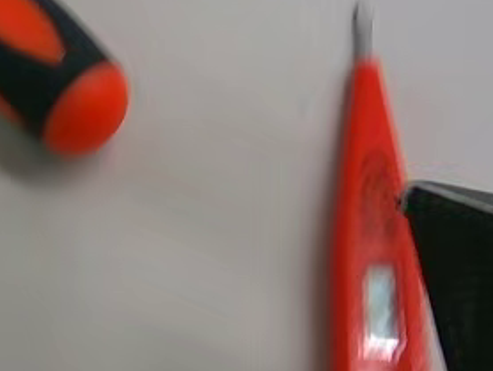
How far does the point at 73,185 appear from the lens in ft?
0.514

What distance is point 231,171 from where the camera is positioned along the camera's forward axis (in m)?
0.167

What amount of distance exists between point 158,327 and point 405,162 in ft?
0.234

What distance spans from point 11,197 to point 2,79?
26 millimetres

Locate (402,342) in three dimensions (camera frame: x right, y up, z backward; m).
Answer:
(0.032, -0.033, -0.150)

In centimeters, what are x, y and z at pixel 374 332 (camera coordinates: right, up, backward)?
(2.7, -3.1, -15.1)

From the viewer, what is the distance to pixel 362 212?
163mm

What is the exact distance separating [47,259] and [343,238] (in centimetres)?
6.6

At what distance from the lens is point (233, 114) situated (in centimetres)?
17.5

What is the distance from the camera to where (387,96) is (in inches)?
7.18

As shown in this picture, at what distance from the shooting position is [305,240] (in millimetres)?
161

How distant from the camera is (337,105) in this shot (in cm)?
17.9

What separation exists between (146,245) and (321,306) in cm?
4.0

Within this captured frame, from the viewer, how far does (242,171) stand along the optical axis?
0.549 ft
